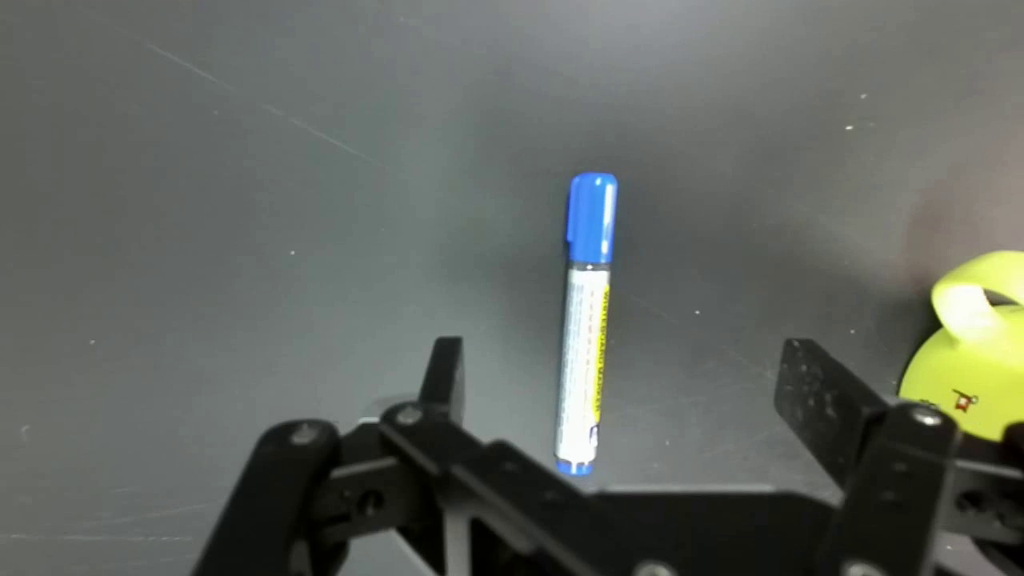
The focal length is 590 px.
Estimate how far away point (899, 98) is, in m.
0.24
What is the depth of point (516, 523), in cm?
8.1
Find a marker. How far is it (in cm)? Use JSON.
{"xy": [588, 336], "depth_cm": 24.7}
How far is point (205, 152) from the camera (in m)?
0.27
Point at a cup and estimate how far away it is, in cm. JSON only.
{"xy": [971, 375], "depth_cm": 21.7}
